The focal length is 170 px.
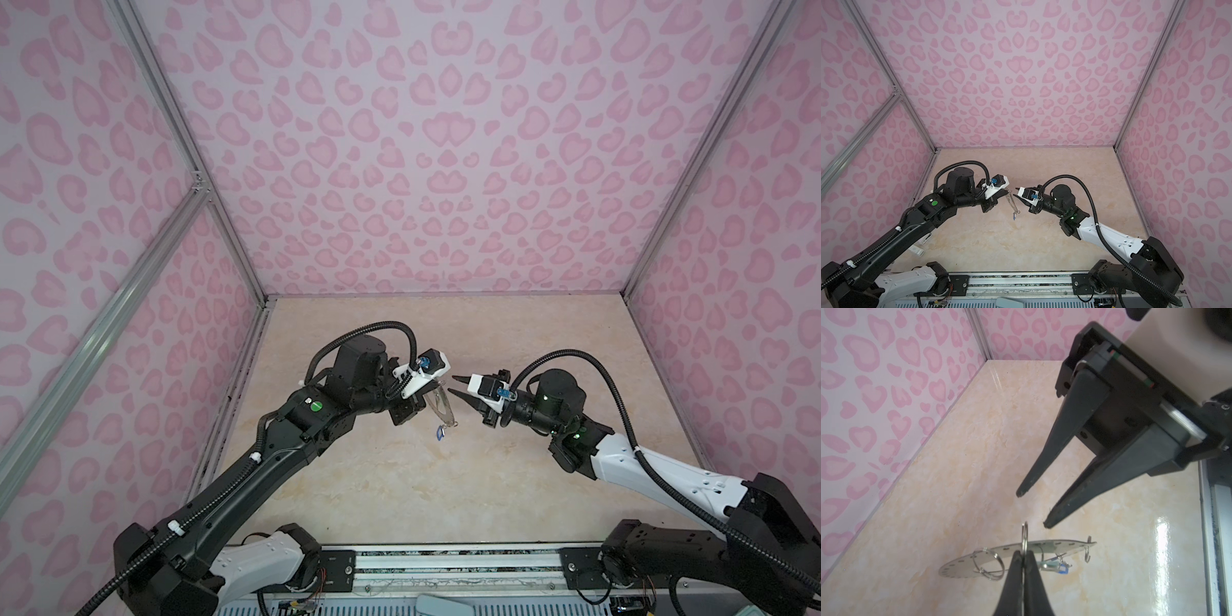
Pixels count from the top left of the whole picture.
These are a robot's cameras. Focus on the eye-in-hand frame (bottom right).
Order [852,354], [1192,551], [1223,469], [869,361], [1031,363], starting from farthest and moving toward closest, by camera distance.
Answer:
[1031,363] → [869,361] → [852,354] → [1223,469] → [1192,551]

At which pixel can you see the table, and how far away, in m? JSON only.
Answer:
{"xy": [968, 468], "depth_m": 0.476}

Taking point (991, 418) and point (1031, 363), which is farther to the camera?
point (1031, 363)

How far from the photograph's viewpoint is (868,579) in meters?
0.379

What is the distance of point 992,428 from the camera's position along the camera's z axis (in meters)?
0.535

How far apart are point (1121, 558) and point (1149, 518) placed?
0.089m

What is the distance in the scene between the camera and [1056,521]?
106 millimetres

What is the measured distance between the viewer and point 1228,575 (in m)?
0.268

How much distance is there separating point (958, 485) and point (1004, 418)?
236mm

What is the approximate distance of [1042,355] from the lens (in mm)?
709

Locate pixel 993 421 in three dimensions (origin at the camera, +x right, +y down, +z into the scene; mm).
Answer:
(-104, -121, 548)

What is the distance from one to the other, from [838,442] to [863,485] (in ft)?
0.389

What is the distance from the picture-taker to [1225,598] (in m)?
0.259

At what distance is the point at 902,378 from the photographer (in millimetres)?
497

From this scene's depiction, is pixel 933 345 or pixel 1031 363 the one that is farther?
pixel 1031 363

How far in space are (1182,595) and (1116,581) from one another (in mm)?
92

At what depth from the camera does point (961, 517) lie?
1.337 ft

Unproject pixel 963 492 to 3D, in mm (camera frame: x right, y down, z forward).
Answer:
(-160, 72, 441)
